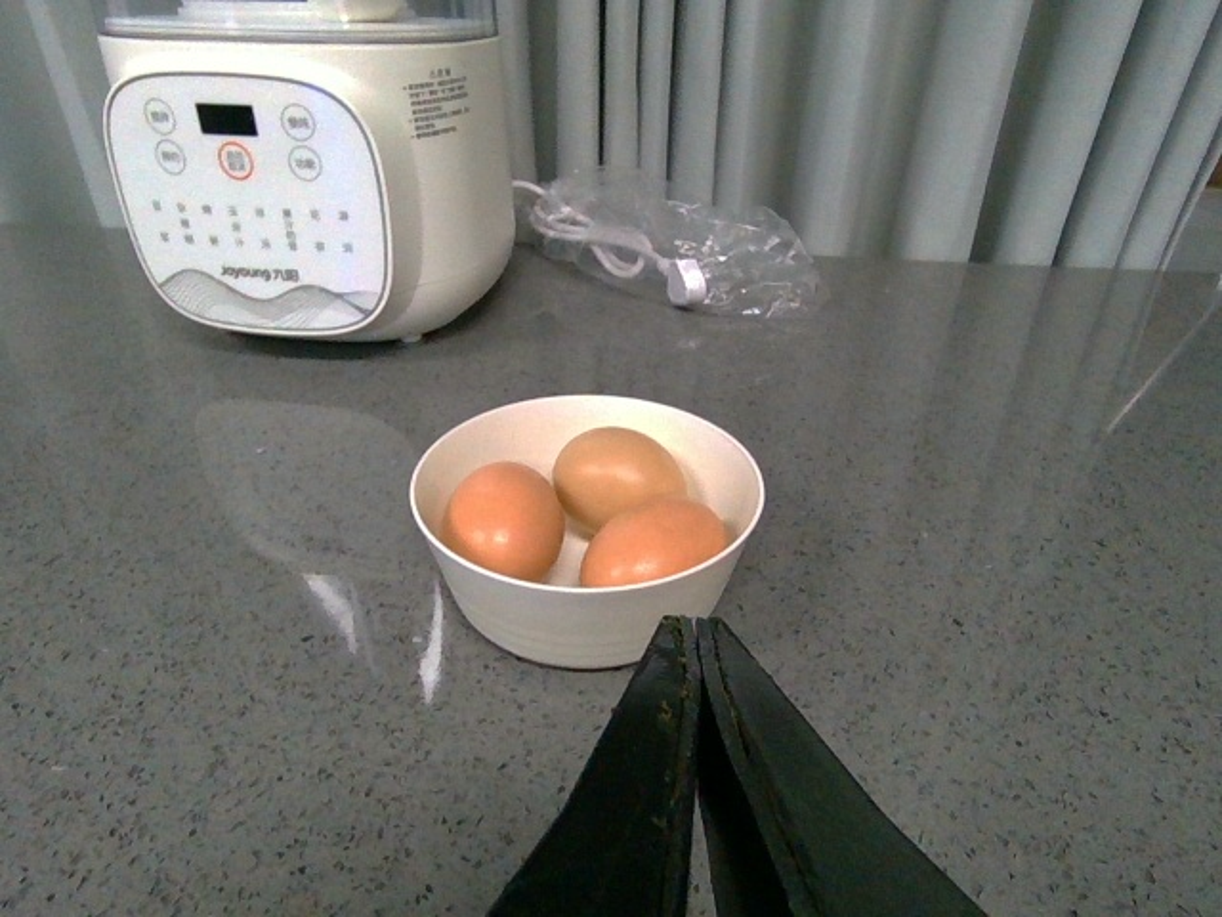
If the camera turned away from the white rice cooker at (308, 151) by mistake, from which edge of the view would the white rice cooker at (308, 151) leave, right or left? left
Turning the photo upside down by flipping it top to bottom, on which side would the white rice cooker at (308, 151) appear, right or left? left
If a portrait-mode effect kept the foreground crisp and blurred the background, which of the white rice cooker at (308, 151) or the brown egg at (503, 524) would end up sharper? the brown egg
